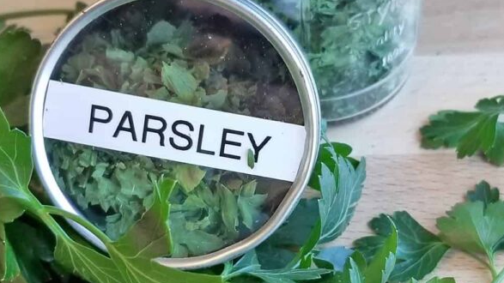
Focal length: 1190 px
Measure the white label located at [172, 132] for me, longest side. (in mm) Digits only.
58
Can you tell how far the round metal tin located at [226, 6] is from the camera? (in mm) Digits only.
265
